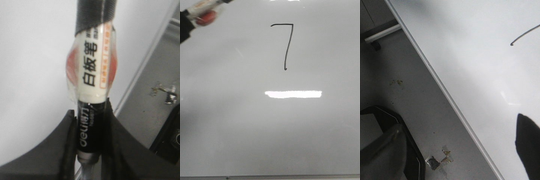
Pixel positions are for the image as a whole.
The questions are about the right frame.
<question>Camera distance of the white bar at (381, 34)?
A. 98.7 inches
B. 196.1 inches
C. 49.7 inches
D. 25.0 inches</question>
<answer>C</answer>
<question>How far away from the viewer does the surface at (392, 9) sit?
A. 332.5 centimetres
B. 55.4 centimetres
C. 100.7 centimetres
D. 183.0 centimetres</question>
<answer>B</answer>
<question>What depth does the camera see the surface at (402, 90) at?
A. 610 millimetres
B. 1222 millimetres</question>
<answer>B</answer>
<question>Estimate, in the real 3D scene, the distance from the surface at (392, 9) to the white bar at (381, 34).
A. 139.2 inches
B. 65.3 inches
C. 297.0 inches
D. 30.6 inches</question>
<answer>D</answer>
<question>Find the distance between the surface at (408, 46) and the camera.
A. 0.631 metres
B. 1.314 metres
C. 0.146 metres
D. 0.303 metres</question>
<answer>B</answer>
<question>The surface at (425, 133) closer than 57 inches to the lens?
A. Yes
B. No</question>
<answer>A</answer>
